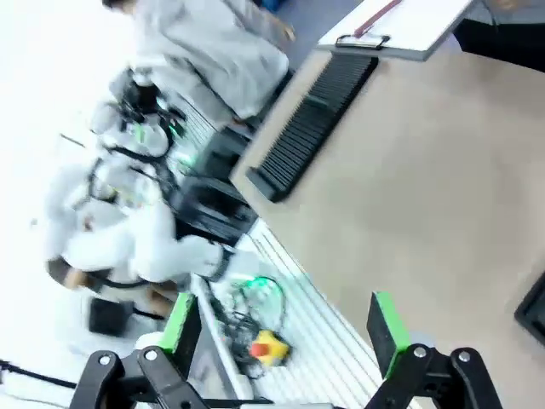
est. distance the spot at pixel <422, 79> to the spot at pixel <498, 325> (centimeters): 51.4
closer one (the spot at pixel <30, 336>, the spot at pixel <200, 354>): spot at pixel <200, 354>
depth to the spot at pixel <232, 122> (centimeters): 164.2
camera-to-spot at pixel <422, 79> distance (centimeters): 57.7
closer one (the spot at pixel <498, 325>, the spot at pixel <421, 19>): spot at pixel <421, 19>
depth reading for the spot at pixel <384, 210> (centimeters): 55.4
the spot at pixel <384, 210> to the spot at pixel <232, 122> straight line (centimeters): 127.0
